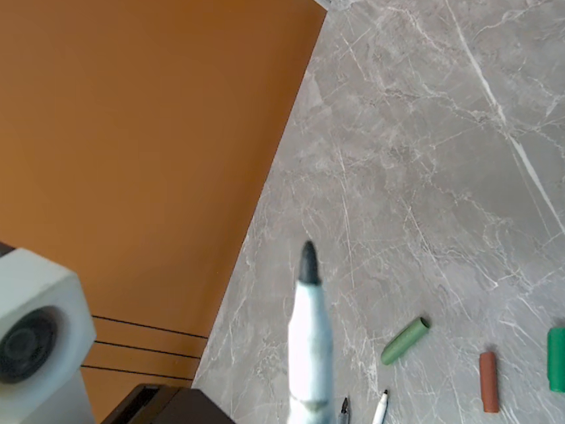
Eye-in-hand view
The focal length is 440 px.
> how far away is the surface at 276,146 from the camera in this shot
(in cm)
79.8 centimetres
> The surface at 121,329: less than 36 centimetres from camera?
nope
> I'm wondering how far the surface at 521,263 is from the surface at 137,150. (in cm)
54.6 centimetres
